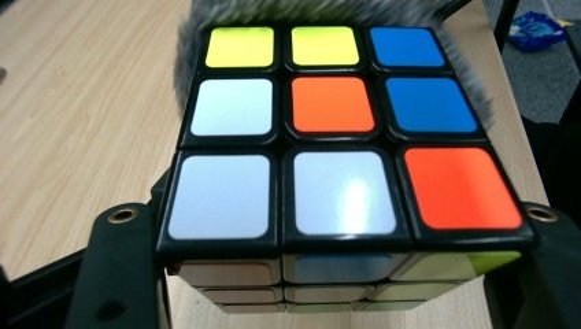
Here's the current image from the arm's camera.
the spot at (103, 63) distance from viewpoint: 31.4cm
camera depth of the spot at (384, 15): 10.0cm
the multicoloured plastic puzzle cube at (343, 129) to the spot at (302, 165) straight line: 1.4cm
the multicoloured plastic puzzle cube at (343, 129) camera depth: 7.1cm
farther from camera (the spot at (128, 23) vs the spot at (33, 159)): The spot at (128, 23)
